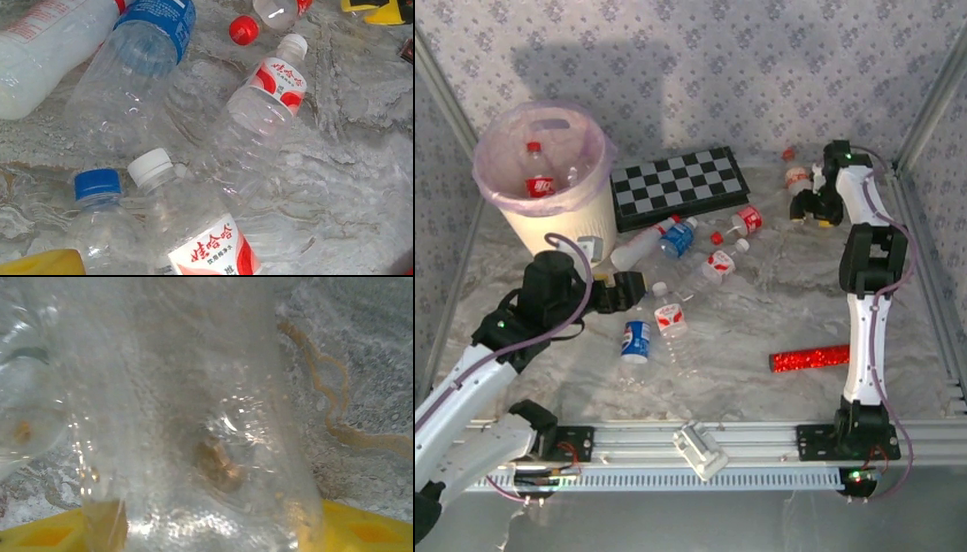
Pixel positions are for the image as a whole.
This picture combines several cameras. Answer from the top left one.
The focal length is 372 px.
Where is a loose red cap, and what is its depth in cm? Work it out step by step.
Position in the image: (244, 30)
Opposite edges: (233, 19), (254, 40)
Size in pixels = √((254 − 233)² + (40 − 19)²) = 30 px
Physical size ≈ 3.1 cm
Depth = focal length × physical size / size in pixels = 372 × 3.1 / 30 = 38.4 cm
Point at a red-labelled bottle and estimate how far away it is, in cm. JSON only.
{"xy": [204, 257], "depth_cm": 25.4}
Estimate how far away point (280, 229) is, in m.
0.366
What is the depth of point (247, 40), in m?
0.403
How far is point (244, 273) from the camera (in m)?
0.262
